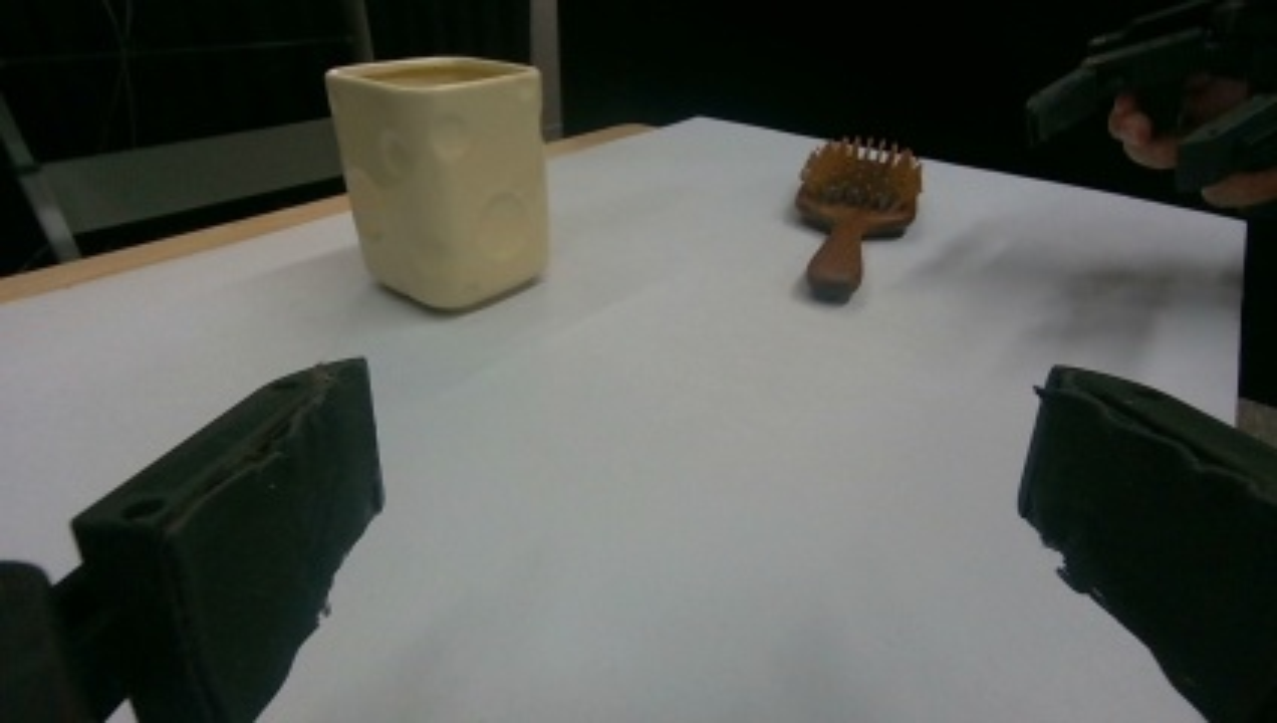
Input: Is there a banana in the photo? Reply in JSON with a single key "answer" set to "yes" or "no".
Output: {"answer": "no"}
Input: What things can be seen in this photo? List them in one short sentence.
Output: There is a pale yellow container with round dimples, a brown hairbrush, dark gripper jaws, and part of a hand holding a dark device.
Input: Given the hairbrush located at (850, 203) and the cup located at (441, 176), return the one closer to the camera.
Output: cup
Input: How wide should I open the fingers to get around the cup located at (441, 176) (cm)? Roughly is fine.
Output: 10
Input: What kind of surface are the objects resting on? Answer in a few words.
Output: A white-covered tabletop
